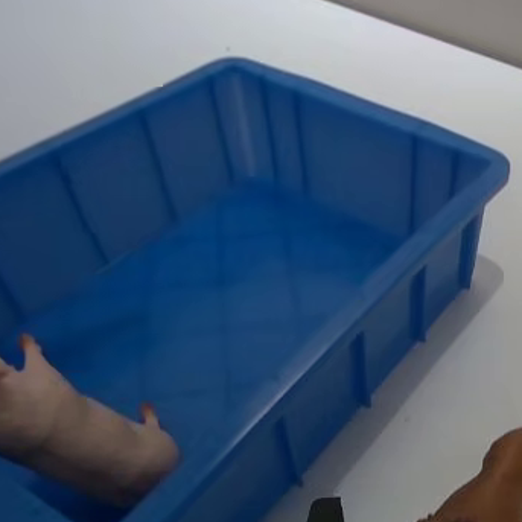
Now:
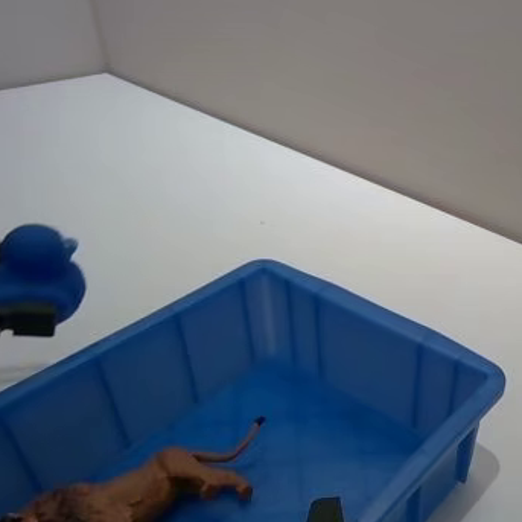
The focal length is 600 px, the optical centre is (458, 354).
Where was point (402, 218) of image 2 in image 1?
[382, 41]
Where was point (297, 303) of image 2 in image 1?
[275, 107]
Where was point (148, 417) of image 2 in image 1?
[124, 233]
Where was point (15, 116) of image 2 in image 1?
out of view
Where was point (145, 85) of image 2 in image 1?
out of view
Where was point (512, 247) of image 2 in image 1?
[504, 68]
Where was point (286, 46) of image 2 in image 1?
out of view
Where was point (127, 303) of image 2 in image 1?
hidden
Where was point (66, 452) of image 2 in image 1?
[37, 263]
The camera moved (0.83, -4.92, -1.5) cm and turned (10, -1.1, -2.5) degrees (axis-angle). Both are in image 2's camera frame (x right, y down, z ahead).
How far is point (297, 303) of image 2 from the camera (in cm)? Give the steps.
Match in image 1: (275, 107)
Lens distortion: small
Corrected for the turn = (275, 107) rotated by (-10, 1.1, 2.5) degrees = (305, 216)
Shift in y = 216 - 303 = -87 px
Pixels from centre = 216 - 354 = -138 px
Depth = (focal length × move down - pixels from centre × move ahead) / shift = (600 × (-4.92) - (-138) × (-1.5)) / (-87) = (-2952 - 207) / (-87) = -3159 / (-87) = 36.3 cm
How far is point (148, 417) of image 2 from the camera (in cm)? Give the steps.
Match in image 1: (124, 233)
Lens distortion: small
Corrected for the turn = (124, 233) rotated by (-10, 1.1, 2.5) degrees = (149, 326)
Shift in y = 326 - 417 = -91 px
Pixels from centre = 326 - 354 = -28 px
Depth = (focal length × move down - pixels from centre × move ahead) / shift = (600 × (-4.92) - (-28) × (-1.5)) / (-91) = (-2952 - 42) / (-91) = -2994 / (-91) = 32.9 cm
